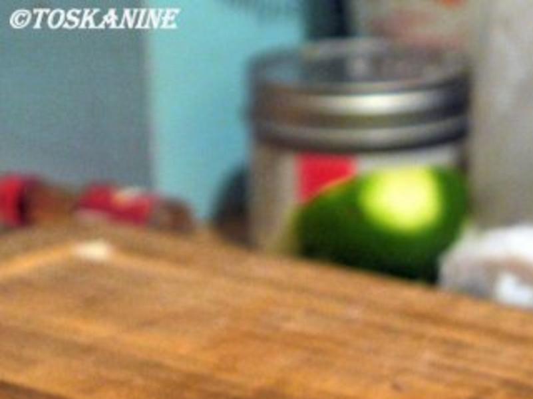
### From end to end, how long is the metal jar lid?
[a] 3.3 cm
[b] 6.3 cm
b

